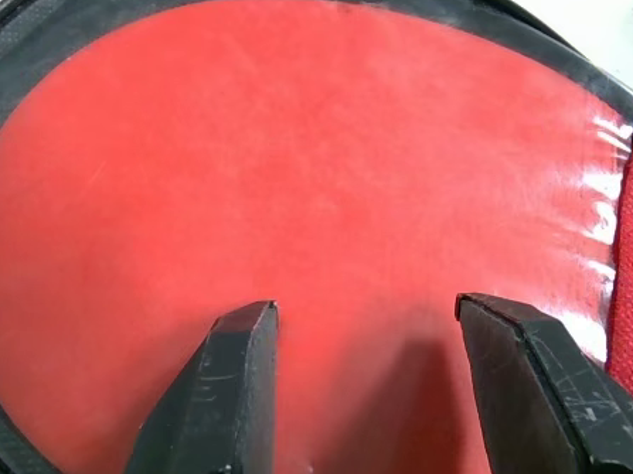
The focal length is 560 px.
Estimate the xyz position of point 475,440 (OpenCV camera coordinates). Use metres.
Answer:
(0.029, 0.037, 0.100)

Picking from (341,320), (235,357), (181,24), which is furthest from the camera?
(181,24)

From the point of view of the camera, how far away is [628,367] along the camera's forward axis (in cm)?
12.0

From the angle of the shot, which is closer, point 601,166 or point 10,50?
point 10,50

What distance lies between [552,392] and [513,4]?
133 millimetres

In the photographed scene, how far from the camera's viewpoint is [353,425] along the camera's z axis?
9.6cm

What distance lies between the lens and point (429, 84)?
5.58 inches

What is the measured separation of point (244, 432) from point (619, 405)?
0.043 m

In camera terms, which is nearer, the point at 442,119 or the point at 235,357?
the point at 235,357

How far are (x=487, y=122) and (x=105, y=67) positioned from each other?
9.1 cm

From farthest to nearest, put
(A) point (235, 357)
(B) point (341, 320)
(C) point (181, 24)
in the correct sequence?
1. (C) point (181, 24)
2. (B) point (341, 320)
3. (A) point (235, 357)

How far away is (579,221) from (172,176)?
10.0 cm

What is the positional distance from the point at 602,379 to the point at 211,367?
4.8 centimetres

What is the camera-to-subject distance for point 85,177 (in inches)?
4.35

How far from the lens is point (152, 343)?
3.85 inches

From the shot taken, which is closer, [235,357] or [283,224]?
[235,357]

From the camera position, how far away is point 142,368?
0.312 feet

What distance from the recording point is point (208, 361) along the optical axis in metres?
0.073

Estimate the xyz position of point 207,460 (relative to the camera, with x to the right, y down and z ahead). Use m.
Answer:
(-0.011, 0.024, 0.058)

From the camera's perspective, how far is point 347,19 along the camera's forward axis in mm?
148

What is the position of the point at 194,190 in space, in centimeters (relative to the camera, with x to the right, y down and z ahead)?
(-2.5, -0.9, 11.4)

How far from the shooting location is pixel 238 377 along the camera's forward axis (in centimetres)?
6.9

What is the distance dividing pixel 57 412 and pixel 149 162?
52mm
